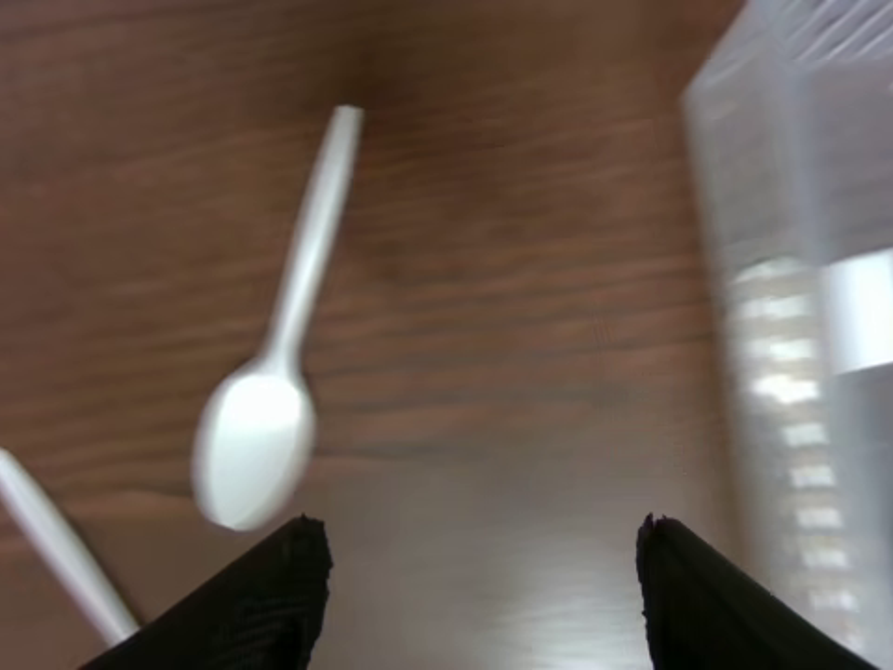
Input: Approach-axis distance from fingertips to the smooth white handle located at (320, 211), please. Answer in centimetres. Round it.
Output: ~16 centimetres
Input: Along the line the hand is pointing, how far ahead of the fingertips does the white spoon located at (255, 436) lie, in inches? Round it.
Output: ~5 inches
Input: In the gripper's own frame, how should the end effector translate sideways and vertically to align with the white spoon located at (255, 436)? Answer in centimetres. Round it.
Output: left 9 centimetres, then down 7 centimetres
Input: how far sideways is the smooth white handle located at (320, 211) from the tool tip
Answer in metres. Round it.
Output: left 0.06 metres
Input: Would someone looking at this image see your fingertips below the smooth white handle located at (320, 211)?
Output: yes
